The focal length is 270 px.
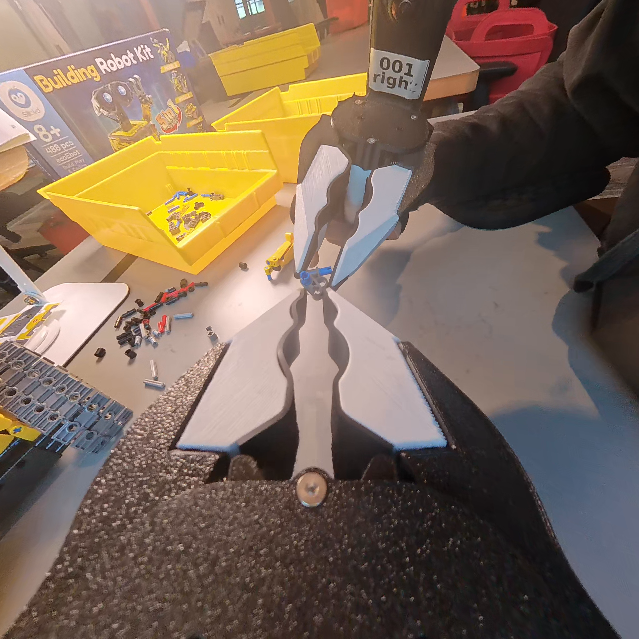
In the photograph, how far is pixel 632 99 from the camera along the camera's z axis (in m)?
0.219

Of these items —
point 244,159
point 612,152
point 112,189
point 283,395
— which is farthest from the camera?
point 112,189

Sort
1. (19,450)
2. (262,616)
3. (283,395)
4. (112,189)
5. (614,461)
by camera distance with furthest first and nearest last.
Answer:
(112,189), (19,450), (614,461), (283,395), (262,616)

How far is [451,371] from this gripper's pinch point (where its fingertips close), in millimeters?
126

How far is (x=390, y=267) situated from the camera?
295 millimetres

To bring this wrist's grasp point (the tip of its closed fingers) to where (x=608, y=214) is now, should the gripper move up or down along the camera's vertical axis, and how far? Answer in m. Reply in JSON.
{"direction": "up", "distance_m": 0.096}

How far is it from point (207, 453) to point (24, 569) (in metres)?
0.243

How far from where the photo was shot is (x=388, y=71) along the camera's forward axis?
0.606ft

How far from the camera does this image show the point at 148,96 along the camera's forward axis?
50.2 centimetres

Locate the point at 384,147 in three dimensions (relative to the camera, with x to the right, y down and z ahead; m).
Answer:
(0.046, -0.121, 0.189)

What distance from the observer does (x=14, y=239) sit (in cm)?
184.0

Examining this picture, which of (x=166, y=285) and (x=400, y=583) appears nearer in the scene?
(x=400, y=583)

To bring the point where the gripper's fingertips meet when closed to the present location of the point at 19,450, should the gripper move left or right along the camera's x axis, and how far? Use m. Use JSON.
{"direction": "left", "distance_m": 0.216}

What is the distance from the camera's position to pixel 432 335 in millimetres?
229

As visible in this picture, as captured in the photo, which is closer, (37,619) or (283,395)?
(37,619)

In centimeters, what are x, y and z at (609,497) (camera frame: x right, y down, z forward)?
(15.6, 9.5, 14.4)

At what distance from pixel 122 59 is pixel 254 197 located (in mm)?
376

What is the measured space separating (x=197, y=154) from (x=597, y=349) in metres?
0.579

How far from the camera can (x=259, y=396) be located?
0.249 ft

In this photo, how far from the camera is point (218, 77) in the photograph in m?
0.835

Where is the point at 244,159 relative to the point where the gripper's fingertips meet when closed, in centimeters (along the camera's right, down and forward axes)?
(-11.6, -23.4, 26.4)

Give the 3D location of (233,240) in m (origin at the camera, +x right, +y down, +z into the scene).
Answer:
(-0.125, -0.115, 0.389)

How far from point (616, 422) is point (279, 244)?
1.160 ft

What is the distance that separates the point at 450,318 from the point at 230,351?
207mm

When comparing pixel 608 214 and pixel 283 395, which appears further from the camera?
pixel 608 214

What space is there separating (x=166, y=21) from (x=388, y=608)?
83.2 cm

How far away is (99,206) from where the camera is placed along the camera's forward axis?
0.315 metres
